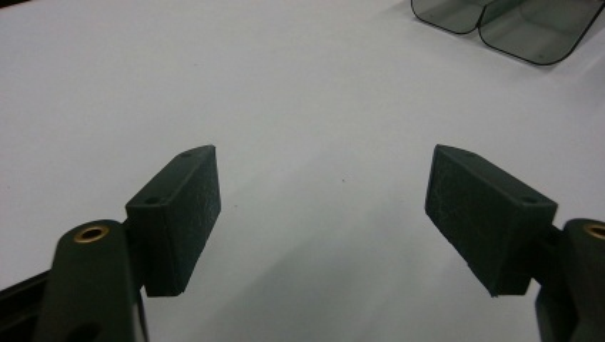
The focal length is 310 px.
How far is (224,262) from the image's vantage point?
0.12m

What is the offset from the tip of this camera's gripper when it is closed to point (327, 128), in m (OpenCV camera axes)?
(0.009, -0.019, 0.067)

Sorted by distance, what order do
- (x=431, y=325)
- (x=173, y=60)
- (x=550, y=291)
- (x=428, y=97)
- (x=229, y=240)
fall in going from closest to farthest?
(x=550, y=291) → (x=431, y=325) → (x=229, y=240) → (x=428, y=97) → (x=173, y=60)

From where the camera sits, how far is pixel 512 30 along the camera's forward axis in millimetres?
238

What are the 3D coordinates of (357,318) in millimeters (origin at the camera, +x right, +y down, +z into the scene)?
(19, 52, 109)

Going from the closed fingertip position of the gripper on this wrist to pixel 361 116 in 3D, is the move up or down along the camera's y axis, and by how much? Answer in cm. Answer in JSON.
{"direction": "up", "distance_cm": 2.8}

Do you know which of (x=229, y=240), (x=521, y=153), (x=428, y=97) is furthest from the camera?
(x=428, y=97)

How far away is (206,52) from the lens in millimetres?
235

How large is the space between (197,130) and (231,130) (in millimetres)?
20

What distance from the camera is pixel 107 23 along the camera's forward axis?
0.27 meters

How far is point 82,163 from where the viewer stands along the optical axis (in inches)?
6.36

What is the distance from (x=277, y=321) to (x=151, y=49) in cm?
22.6

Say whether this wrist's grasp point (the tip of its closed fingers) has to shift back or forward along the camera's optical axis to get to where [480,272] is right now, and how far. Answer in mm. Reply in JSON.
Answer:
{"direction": "back", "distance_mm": 26}

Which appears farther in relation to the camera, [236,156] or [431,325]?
[236,156]

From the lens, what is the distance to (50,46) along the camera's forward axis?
9.66 inches

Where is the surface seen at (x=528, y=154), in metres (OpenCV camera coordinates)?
(0.117, -0.009, 0.159)

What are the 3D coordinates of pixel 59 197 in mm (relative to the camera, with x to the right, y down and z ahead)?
(-117, 12, 147)

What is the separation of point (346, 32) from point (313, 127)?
0.390 feet

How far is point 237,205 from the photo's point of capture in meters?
0.14

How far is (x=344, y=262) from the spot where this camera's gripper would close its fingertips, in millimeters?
45

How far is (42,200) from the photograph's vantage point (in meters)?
0.15

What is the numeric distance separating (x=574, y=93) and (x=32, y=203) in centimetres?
30.7

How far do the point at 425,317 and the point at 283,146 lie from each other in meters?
0.10

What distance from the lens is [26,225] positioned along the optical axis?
13.7cm

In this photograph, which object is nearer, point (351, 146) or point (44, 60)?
point (351, 146)

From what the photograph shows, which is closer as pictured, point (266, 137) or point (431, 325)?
point (431, 325)
